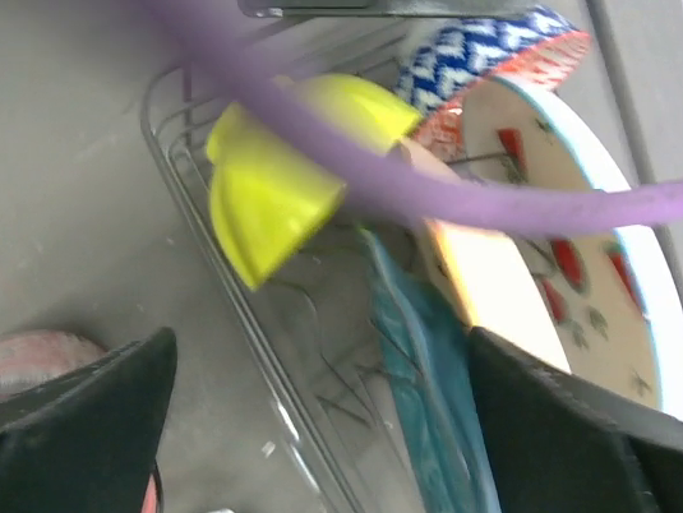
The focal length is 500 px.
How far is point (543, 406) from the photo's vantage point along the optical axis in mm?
98

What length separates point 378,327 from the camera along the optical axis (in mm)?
341

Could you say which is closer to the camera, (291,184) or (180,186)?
(291,184)

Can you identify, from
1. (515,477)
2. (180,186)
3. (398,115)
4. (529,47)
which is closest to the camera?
(515,477)

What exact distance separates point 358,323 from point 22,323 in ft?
0.638

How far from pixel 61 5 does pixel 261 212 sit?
0.170 metres

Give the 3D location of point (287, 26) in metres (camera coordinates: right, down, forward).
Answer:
(-0.033, -0.141, 0.309)

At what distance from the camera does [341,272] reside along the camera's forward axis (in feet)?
1.081

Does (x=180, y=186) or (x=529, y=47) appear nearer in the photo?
(x=529, y=47)

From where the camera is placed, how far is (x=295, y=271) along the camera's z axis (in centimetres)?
31.4

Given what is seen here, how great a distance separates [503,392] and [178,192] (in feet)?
0.714

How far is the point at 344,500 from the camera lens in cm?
33.6

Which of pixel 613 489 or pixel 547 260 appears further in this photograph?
pixel 547 260

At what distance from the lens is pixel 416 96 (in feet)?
0.807

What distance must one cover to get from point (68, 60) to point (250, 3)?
0.140 meters

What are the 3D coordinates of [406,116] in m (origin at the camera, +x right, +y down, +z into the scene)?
(0.026, -0.057, 0.204)

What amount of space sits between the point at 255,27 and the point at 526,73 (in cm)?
15.8

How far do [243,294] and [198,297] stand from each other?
0.027 meters

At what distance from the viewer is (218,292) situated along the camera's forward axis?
292 mm

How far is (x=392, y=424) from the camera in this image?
1.157 feet

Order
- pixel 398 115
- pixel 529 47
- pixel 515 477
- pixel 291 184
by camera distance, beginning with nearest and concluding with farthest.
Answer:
pixel 515 477
pixel 291 184
pixel 398 115
pixel 529 47

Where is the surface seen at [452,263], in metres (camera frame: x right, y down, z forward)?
(0.032, 0.002, 0.147)

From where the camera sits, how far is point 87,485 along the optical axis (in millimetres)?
92
